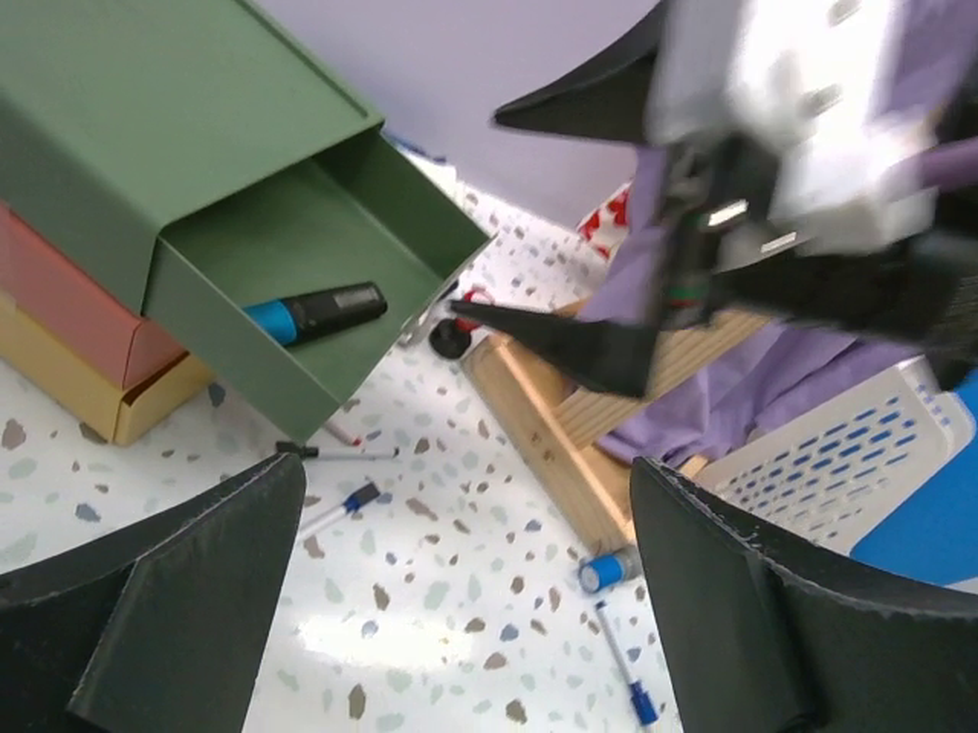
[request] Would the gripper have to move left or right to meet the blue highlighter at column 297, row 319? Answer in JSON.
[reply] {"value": "left"}
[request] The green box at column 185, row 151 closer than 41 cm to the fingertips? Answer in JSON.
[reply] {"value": true}
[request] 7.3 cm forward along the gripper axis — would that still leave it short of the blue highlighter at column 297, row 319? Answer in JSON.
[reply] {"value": true}
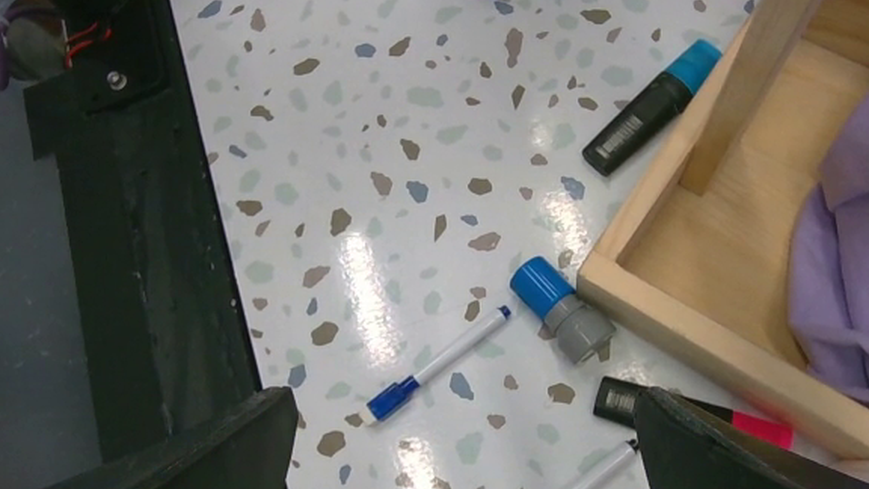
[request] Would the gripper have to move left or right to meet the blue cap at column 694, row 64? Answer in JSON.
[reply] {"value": "right"}
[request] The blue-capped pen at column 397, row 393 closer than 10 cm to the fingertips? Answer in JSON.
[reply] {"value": false}
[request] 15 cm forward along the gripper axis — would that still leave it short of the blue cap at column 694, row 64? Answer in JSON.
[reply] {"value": true}
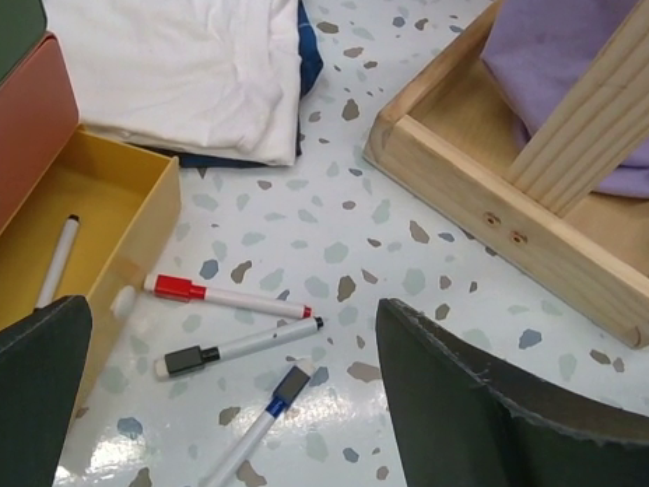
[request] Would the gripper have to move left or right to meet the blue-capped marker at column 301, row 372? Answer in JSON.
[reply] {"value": "right"}
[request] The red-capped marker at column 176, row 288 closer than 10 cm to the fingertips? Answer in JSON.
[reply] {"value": false}
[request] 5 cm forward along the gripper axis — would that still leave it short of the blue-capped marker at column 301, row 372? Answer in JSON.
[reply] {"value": true}
